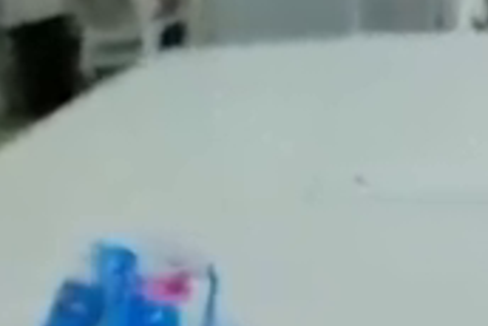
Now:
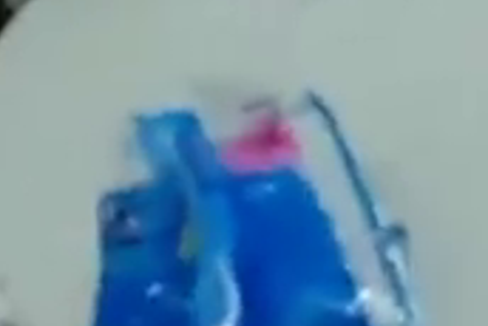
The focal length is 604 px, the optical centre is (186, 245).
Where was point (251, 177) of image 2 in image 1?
[152, 305]
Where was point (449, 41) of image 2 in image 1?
[337, 263]
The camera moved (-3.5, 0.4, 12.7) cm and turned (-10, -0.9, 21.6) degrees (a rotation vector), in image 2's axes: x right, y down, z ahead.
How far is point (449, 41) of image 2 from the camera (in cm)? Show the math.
In image 1: (337, 263)
Lens distortion: too large to triangulate
Depth by eye ≈ 25.6 cm
